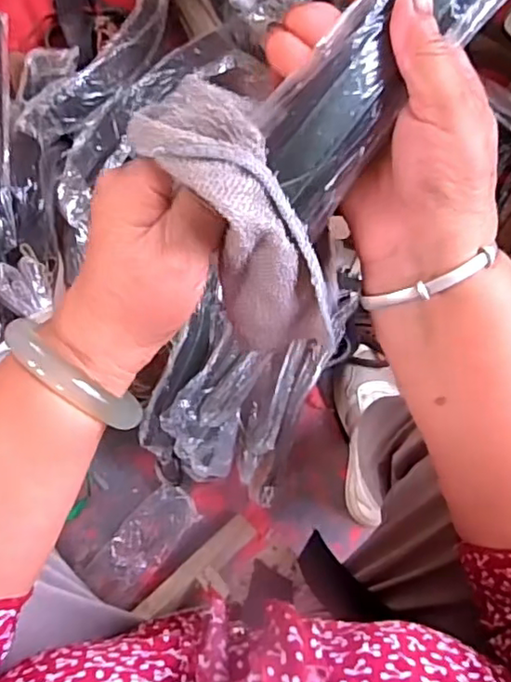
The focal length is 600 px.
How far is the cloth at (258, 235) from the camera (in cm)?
26.5
